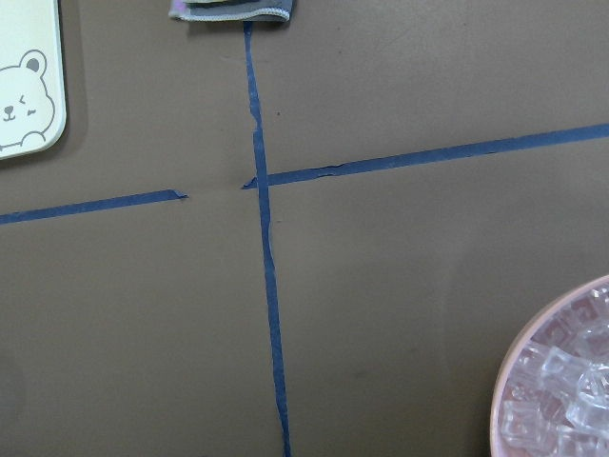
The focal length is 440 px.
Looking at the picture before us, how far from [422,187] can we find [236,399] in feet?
0.798

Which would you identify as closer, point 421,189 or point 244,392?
point 421,189

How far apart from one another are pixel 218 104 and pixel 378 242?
19.2 centimetres

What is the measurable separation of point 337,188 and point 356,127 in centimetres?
5.5

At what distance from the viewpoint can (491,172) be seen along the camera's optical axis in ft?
1.138

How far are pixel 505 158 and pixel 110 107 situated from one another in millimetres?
364

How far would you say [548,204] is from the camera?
336 mm

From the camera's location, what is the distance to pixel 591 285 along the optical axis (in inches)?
9.40

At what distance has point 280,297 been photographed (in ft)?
1.255

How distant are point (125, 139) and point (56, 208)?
0.332 feet

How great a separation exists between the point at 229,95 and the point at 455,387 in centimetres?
31.4

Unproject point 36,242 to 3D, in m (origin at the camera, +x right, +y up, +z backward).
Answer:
(-0.272, -0.015, -0.444)

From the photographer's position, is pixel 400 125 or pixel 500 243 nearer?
pixel 500 243

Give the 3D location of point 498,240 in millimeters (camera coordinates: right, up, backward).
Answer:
(150, -10, -343)

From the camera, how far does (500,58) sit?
0.349m

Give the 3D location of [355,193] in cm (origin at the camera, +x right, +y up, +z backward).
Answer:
(4.2, 2.8, -37.1)

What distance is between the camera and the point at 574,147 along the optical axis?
0.334 metres

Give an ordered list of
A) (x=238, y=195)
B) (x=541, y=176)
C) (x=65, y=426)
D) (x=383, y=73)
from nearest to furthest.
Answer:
(x=541, y=176) → (x=383, y=73) → (x=238, y=195) → (x=65, y=426)

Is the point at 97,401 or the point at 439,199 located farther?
the point at 97,401

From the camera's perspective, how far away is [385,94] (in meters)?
0.369

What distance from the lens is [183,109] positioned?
412 mm

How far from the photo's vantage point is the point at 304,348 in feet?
1.230

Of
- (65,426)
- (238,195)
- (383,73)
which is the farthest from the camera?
(65,426)
